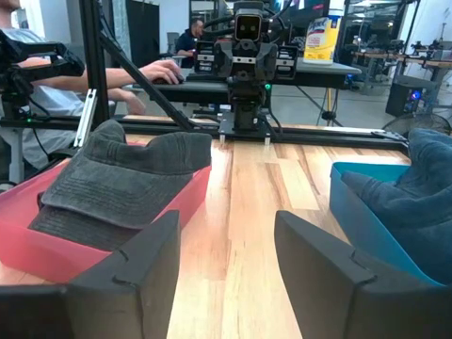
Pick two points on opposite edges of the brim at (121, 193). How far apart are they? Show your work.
Actual span ≈ 12.2 cm
Edge pixels: (54, 181), (168, 202)
Span in pixels = √((168 - 54)² + (202 - 181)²) = 116 px
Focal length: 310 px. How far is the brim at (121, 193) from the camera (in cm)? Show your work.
Depth = focal length · actual span / span in pixels = 310 · 12.2 / 116 = 32.6 cm
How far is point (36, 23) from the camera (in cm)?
405.0
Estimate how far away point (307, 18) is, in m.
1.03
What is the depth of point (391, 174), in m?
0.44
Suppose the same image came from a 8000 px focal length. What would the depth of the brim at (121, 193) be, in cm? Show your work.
Depth = focal length · actual span / span in pixels = 8000 · 12.2 / 116 = 841.4 cm
